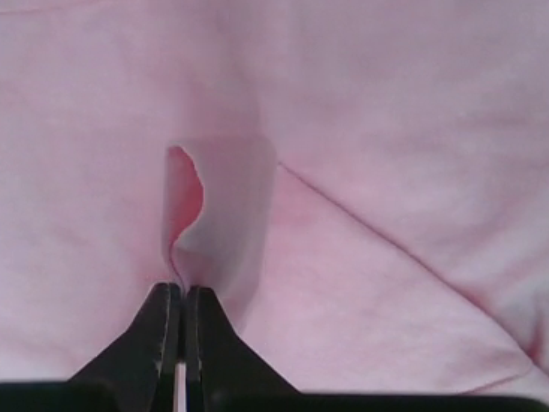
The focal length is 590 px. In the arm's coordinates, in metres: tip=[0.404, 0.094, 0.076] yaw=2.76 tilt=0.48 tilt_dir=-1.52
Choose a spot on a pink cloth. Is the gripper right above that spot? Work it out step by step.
Pink cloth: at (430, 48)
Where the gripper would land: (205, 247)
Gap right in the picture ≈ 0.059 m
Gap up in the picture ≈ 0.054 m
Picture right, in the arm's axes = (cos(yaw), sin(yaw)) = (cos(2.76), sin(2.76)) = (-0.928, 0.372)
Picture up, in the arm's axes = (-sin(yaw), cos(yaw)) = (-0.372, -0.928)
Move = gap right × picture right + gap up × picture up = 0.059 × (-0.928, 0.372) + 0.054 × (-0.372, -0.928) = (-0.075, -0.028) m
Goal = tip + move = (0.404, 0.094) + (-0.075, -0.028) = (0.329, 0.066) m
Length of the move = √((-0.075)² + (-0.028)²) = 0.080 m
Lined up (within 0.02 m)? 0.080 ≥ 0.02, so no
